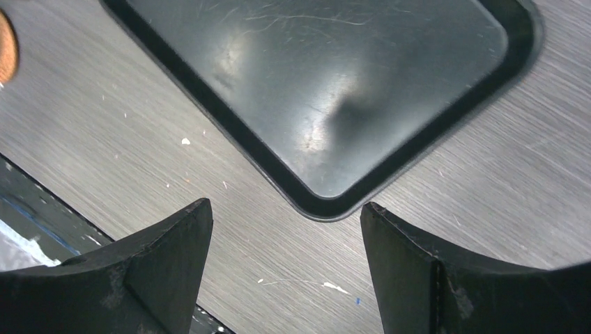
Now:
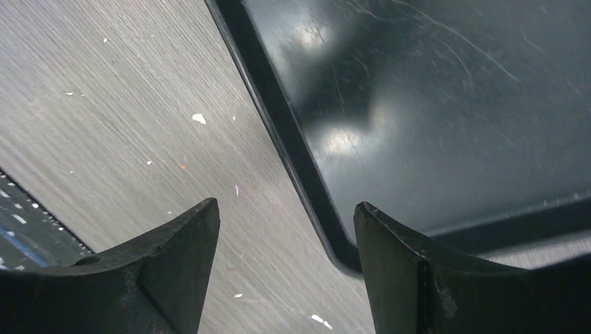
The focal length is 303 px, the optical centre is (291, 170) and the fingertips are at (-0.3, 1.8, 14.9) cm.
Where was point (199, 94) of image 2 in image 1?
[180, 125]
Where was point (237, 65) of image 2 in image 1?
[190, 98]
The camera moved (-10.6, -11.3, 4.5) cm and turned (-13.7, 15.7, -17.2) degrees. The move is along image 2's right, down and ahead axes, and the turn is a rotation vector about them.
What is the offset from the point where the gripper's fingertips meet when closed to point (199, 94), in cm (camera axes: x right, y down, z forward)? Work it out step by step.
In image 1: (180, 125)
Lens distortion: small
Corrected for the turn = (180, 125) rotated by (13.7, -15.7, 17.2) degrees = (94, -21)
Parallax in y = -21 - 94 = -115 px
Pixels from centre = -21 - 170 = -191 px
Depth = (focal length * move down - pixels from centre * move ahead) / parallax = (303 * (-11.3) - (-191) * 4.5) / (-115) = (-3423.9 - (-859.5)) / (-115) = -2564.4 / (-115) = 22.3 cm
Right of the camera = (x - centre x) * depth / focal length = (199 - 291) * 22.3 / 303 = -6.8 cm
Down from the camera = (y - centre y) * depth / focal length = (94 - 170) * 22.3 / 303 = -5.6 cm
Offset = (right, down, depth) - fingertips = (-6.8, -5.6, 22.3) - (-0.3, 1.8, 14.9) = (-6.5, -7.4, 7.4) cm
Between the fingers? no
